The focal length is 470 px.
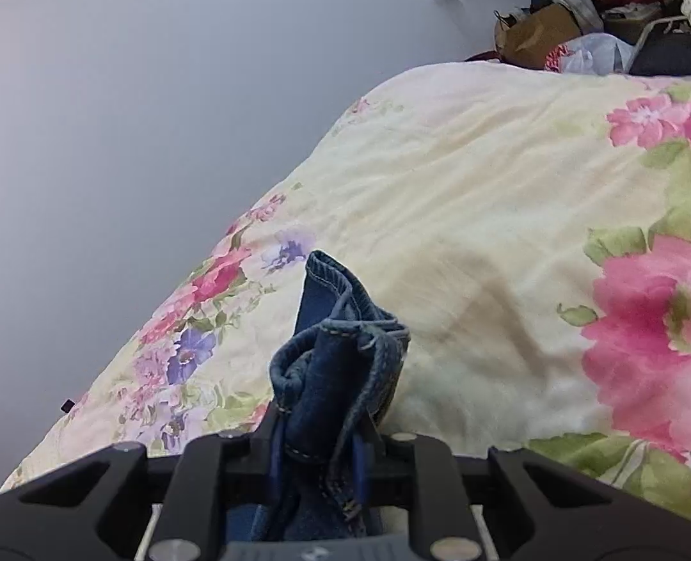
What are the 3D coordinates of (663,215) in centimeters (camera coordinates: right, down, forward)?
(18.9, -4.0, 23.8)

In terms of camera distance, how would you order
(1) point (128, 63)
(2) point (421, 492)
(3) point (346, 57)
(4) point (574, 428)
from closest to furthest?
(2) point (421, 492) < (4) point (574, 428) < (1) point (128, 63) < (3) point (346, 57)

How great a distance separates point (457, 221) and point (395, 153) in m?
0.201

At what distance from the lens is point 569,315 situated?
0.256m

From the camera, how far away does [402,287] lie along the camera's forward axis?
14.97 inches

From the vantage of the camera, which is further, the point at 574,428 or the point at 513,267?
the point at 513,267

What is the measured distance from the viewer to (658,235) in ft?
0.770

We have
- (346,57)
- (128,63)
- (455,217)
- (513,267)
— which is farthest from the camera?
(346,57)

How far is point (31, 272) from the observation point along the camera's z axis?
5.557 feet

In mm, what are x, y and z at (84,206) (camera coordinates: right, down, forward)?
(-1012, -300, 1661)

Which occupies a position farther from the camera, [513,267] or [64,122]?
[64,122]

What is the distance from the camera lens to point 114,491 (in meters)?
0.067

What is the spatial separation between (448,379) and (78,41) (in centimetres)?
183.9

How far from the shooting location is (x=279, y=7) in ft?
5.211

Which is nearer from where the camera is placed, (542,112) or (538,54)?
(542,112)

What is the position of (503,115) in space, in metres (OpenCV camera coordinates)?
(0.161, -0.167, 0.447)

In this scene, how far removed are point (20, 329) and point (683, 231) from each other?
2258mm

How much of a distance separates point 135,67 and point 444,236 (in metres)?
1.622

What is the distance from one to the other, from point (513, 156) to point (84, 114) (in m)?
1.693

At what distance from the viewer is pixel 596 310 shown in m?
0.245

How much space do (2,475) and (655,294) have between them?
3.010 meters

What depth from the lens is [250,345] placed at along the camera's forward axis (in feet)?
1.607

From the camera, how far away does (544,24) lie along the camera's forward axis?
153.6cm
